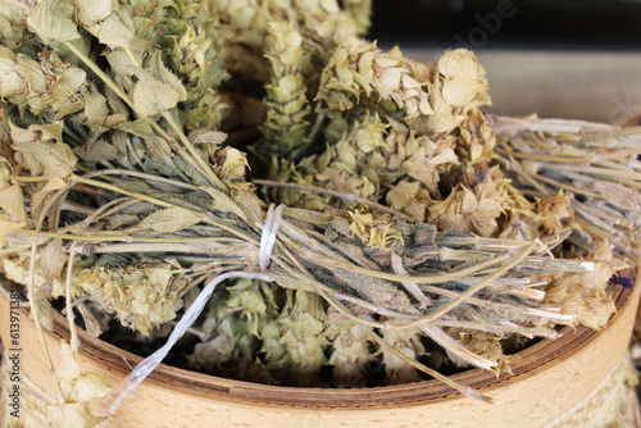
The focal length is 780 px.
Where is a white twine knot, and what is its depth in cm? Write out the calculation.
Pixel: (201, 304)
Endpoints: (109, 409), (283, 206)
Size in the image = √((283 - 109)² + (409 - 206)²) = 267 px
True size ≈ 10.3 cm
Depth = focal length × true size / size in the image = 780 × 10.3 / 267 = 30.1 cm
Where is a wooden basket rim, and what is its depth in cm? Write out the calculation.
Pixel: (339, 396)
Endpoints: (51, 335), (616, 319)
Size in the image = √((616 - 51)² + (335 - 319)²) = 565 px
True size ≈ 22.0 cm
Depth = focal length × true size / size in the image = 780 × 22.0 / 565 = 30.4 cm
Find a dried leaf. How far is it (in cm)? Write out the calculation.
Pixel: (169, 221)
Endpoints: (136, 227), (199, 217)
Size in the image = √((199 - 136)² + (227 - 217)²) = 64 px
True size ≈ 2.4 cm
Depth = focal length × true size / size in the image = 780 × 2.4 / 64 = 29.2 cm
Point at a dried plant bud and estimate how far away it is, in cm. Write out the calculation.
Pixel: (133, 292)
Endpoints: (72, 278), (181, 303)
Size in the image = √((181 - 72)² + (303 - 278)²) = 112 px
True size ≈ 4.2 cm
Depth = focal length × true size / size in the image = 780 × 4.2 / 112 = 29.2 cm
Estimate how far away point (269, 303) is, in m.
0.334
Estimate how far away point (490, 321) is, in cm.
29.8
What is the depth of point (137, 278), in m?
0.296
